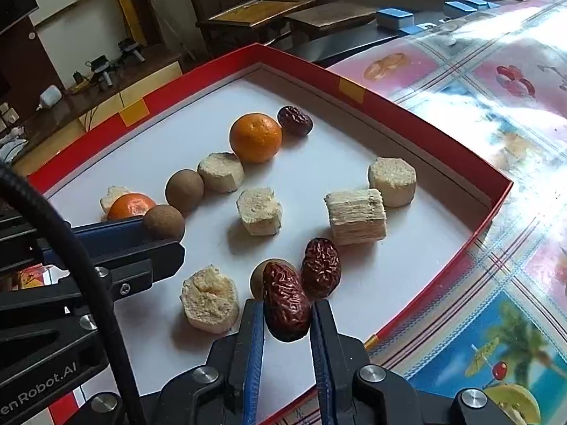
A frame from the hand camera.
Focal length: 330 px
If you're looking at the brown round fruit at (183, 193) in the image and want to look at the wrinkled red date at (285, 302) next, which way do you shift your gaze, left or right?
Right.
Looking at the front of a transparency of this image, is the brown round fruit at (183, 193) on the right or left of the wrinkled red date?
Left.
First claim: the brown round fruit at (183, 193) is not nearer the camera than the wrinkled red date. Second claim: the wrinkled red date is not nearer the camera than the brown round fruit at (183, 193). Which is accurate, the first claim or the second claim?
The first claim.
